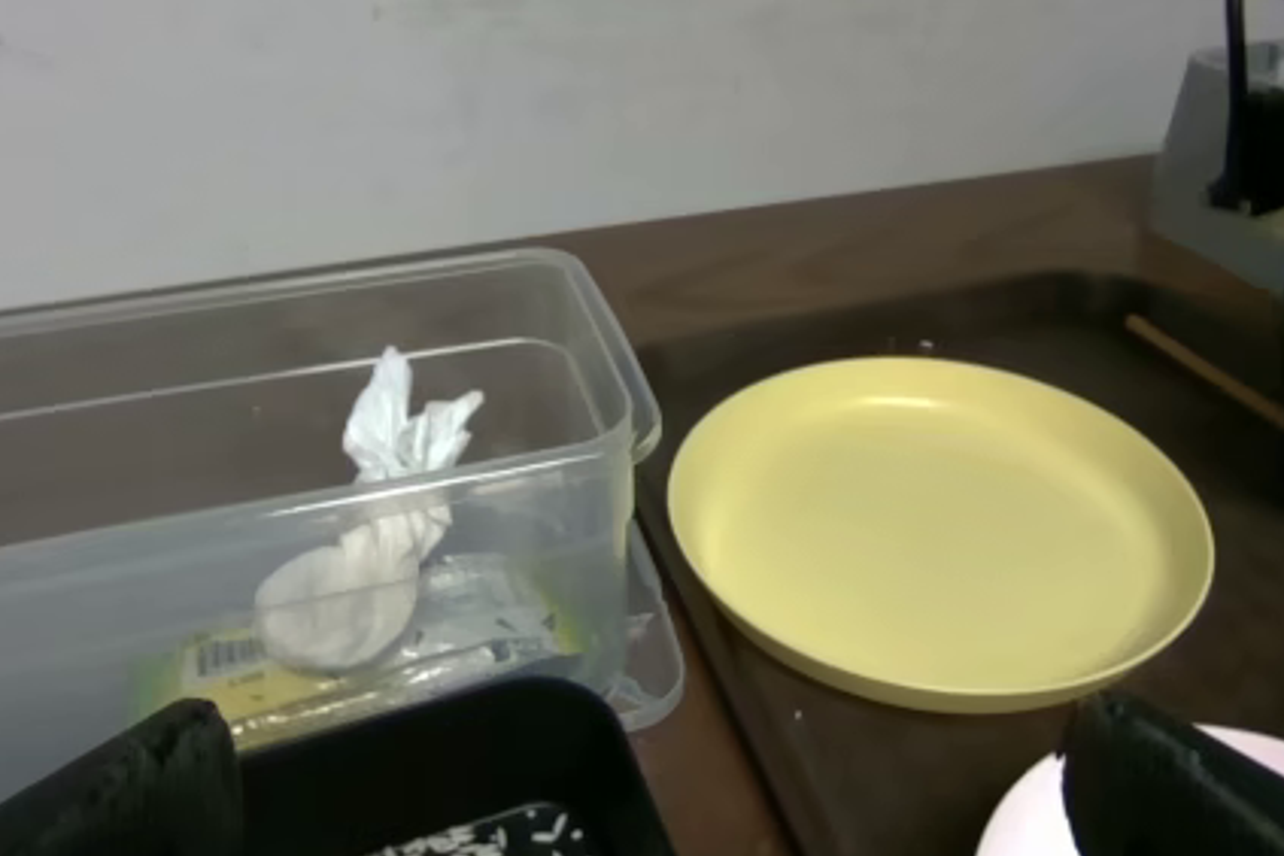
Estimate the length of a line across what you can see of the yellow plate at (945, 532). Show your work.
Actual span ≈ 17.9 cm
Opposite edges: (673, 482), (1206, 589)
Span in pixels = √((1206 - 673)² + (589 - 482)²) = 544 px
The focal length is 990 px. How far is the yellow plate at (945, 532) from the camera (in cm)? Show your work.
Depth = focal length × actual span / span in pixels = 990 × 17.9 / 544 = 32.6 cm
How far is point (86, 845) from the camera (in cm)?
7.7
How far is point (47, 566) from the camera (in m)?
0.218
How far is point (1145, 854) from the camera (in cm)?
7.7
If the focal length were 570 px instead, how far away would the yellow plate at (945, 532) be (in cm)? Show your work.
Depth = focal length × actual span / span in pixels = 570 × 17.9 / 544 = 18.8 cm
